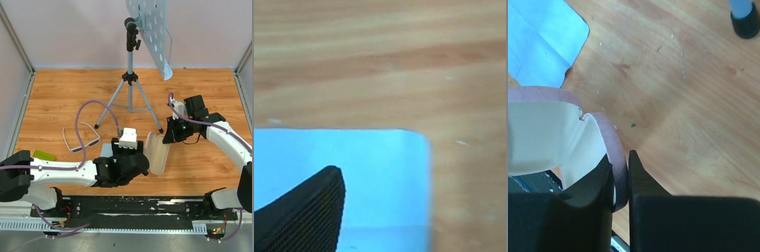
Operator: Which one is less deep in the scene, the spot at x=425, y=237 or the spot at x=399, y=10?
Robot: The spot at x=425, y=237
Operator: Which one is less deep in the scene, the spot at x=422, y=152 or the spot at x=297, y=198?
Robot: The spot at x=297, y=198
Operator: i need the depth for the spot at x=417, y=60
Robot: About 12.3 inches
Operator: Give me the depth of the spot at x=276, y=84.
Robot: About 12.3 inches
